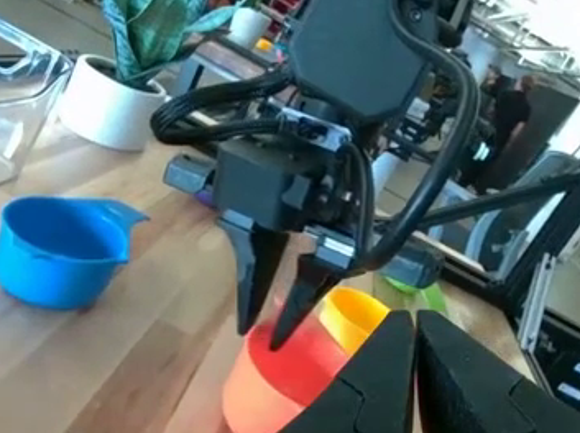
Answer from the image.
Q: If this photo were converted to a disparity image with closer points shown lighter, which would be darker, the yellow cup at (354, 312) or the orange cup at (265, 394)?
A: The yellow cup.
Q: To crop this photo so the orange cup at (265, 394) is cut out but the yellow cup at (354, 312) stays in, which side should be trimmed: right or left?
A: Left.
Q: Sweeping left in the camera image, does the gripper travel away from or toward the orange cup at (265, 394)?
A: Toward.
